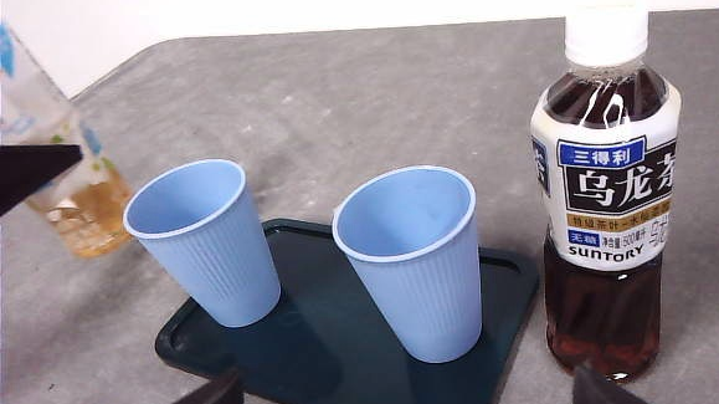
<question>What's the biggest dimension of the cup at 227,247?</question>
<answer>The span of the cup at 227,247 along its longest direction is 4.8 in.</answer>
